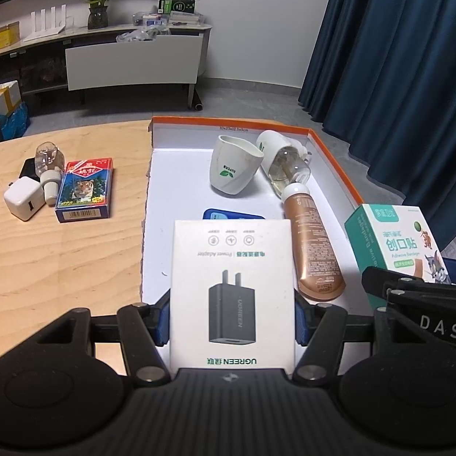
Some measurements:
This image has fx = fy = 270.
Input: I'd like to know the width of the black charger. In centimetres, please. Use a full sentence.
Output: Edge to edge, the black charger spans 2.0 cm.
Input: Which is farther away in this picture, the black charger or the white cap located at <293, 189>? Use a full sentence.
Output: Measured from the camera, the farther of the black charger and the white cap located at <293, 189> is the white cap.
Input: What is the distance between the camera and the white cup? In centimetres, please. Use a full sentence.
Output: The camera is separated from the white cup by 27.2 cm.
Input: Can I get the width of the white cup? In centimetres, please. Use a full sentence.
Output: The white cup is roughly 4.9 cm across.
